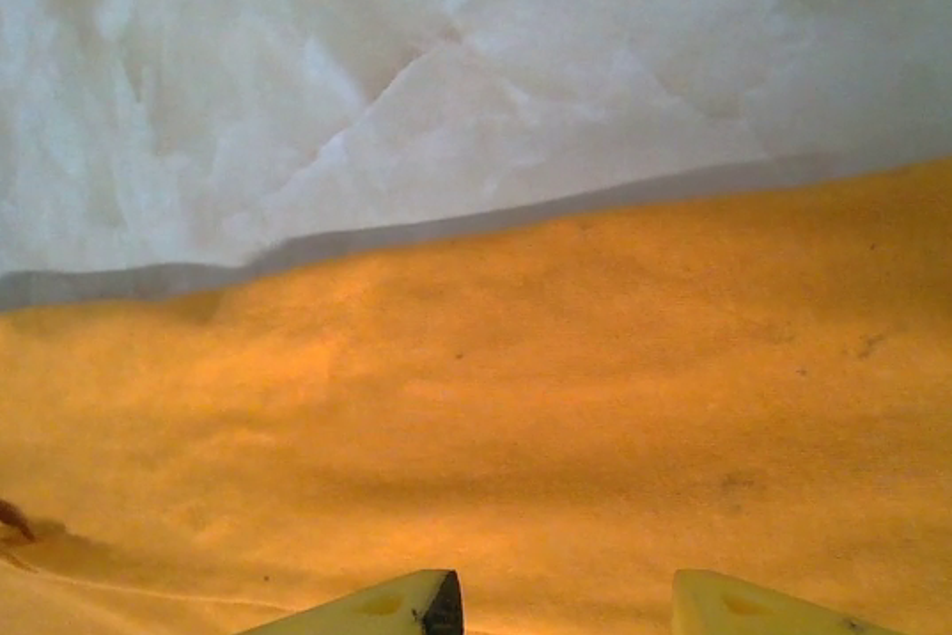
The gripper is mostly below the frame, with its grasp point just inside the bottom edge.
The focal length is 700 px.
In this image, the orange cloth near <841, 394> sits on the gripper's right.
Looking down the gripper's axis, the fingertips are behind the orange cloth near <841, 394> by 4.9 centimeters.
